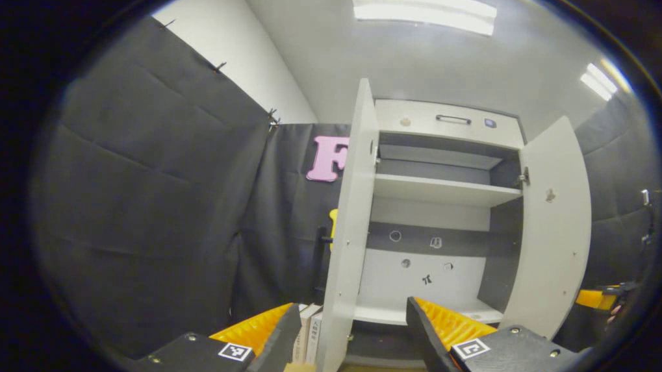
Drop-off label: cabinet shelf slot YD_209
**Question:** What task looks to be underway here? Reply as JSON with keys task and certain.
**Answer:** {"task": "working at an open cabinet, possibly opening or closing its doors or placing something inside", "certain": false}

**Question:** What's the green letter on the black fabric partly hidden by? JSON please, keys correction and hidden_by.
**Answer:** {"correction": "the letter is pink, not green", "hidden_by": "the open left cabinet door"}

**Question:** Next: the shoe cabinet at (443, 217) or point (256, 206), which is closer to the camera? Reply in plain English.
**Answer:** When the shoe cabinet at (443, 217) and point (256, 206) are compared by distance to the camera, the closer is the shoe cabinet at (443, 217).

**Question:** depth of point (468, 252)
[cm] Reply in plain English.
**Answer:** Point (468, 252) appears at a camera distance of 43.8 centimeters.

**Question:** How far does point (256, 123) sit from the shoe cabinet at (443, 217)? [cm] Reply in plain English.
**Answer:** Taking depth into account, the shoe cabinet at (443, 217) and point (256, 123) are 114.5 centimeters apart.

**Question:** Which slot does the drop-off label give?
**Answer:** The label gives slot YD_209.

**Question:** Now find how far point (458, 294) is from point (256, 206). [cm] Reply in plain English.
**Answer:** The distance from point (256, 206) to point (458, 294) is 90.7 centimeters.

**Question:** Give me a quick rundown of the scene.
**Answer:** A white cabinet stands with its doors open, showing shelves with nothing obvious sitting on them. Black fabric covers the wall on the left, with a pink letter partly hidden behind the open door. Two gripper fingers with yellow-orange pads and square markers reach in from the bottom.

